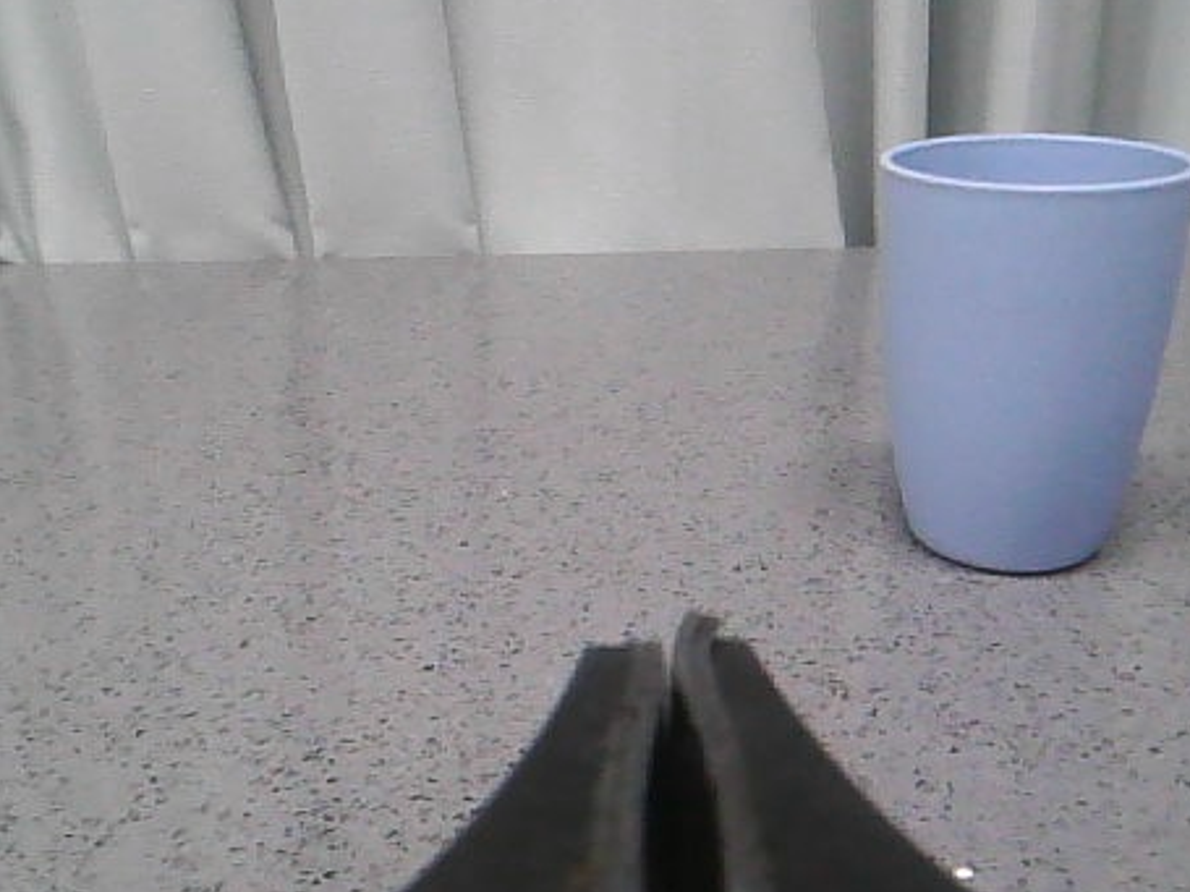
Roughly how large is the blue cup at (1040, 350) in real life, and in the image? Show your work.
True size ≈ 12.1 cm
Opposite edges: (1040, 134), (1040, 574)
Apparent size = 574 − 134 = 440 px
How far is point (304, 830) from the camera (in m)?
0.248
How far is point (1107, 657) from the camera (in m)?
0.302
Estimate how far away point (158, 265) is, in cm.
66.8
